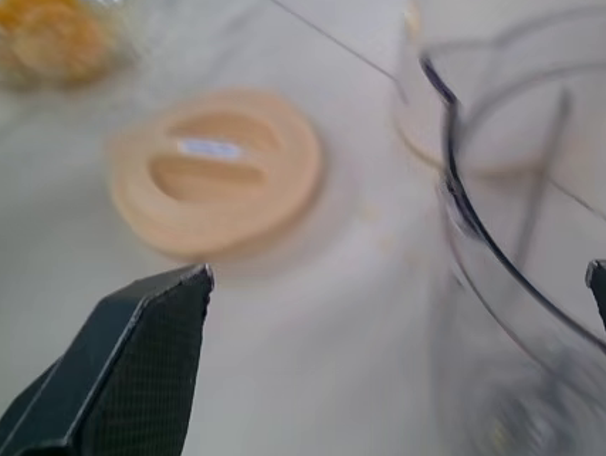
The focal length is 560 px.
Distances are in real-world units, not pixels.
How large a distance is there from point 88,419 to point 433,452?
21.8 centimetres

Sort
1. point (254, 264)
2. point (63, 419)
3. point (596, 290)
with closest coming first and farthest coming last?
1. point (63, 419)
2. point (596, 290)
3. point (254, 264)

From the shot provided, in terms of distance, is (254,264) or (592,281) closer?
(592,281)

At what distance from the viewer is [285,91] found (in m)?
0.416

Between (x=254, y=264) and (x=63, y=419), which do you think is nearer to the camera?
(x=63, y=419)

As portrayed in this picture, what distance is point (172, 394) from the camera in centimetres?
8.1

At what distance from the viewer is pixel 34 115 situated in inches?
16.05

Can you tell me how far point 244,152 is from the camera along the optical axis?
35.8cm

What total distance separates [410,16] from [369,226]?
0.127 metres

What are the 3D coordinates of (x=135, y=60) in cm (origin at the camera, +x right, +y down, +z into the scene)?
(-12.7, -12.8, 44.2)

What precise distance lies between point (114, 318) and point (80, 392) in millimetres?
13

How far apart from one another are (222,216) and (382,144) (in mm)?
120

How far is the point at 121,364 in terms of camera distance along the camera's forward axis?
67mm

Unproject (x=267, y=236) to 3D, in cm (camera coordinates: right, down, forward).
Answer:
(-2.0, 0.5, 32.7)

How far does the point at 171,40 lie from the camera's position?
0.457 metres

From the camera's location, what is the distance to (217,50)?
452mm

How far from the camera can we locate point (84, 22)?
415 millimetres

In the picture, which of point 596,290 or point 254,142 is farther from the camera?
point 254,142

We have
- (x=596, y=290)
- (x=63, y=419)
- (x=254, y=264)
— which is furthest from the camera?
(x=254, y=264)

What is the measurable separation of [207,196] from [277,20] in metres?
0.207

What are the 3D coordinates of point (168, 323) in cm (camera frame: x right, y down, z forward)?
(-1.9, 1.4, 8.1)

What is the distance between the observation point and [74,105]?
1.353 feet

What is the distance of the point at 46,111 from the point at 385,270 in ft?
0.882
